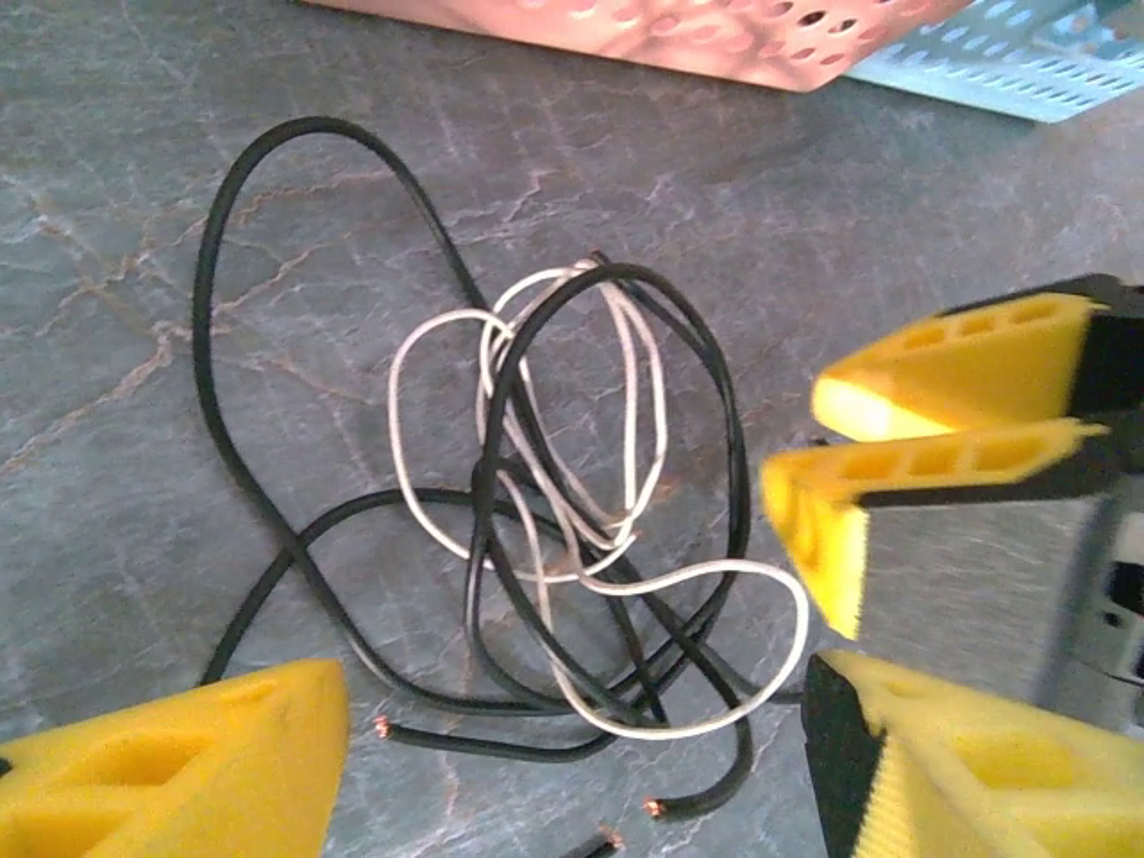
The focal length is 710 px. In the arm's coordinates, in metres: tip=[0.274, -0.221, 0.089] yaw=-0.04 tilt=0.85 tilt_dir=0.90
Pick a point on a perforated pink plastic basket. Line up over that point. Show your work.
Perforated pink plastic basket: at (789, 45)
Spot straight below the gripper: (385, 644)
Offset right in the image ~ 0.113 m
Offset up in the image ~ 0.179 m
Image right, in the arm's axes = (cos(yaw), sin(yaw)) = (cos(-0.04), sin(-0.04)) = (0.999, -0.040)
Image up, in the arm's axes = (-sin(yaw), cos(yaw)) = (0.040, 0.999)
Move = offset right * image right + offset up * image up = 0.113 * (0.999, -0.040) + 0.179 * (0.040, 0.999) = (0.120, 0.174) m
Goal = tip + move = (0.274, -0.221) + (0.120, 0.174) = (0.394, -0.047) m
Length of the move = sqrt(0.120**2 + 0.174**2) = 0.211 m
Lined up to begin with (within 0.02 m)? 0.211 >= 0.02, so no
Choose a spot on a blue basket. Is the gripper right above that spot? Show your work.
Blue basket: at (1043, 61)
Spot straight below the gripper: (385, 644)
Offset right in the image ~ 0.249 m
Offset up in the image ~ 0.217 m
Image right, in the arm's axes = (cos(yaw), sin(yaw)) = (cos(-0.04), sin(-0.04)) = (0.999, -0.040)
Image up, in the arm's axes = (-sin(yaw), cos(yaw)) = (0.040, 0.999)
Move = offset right * image right + offset up * image up = 0.249 * (0.999, -0.040) + 0.217 * (0.040, 0.999) = (0.257, 0.207) m
Goal = tip + move = (0.274, -0.221) + (0.257, 0.207) = (0.531, -0.014) m
Length of the move = sqrt(0.257**2 + 0.207**2) = 0.330 m
Lined up (within 0.02 m)? 0.330 >= 0.02, so no
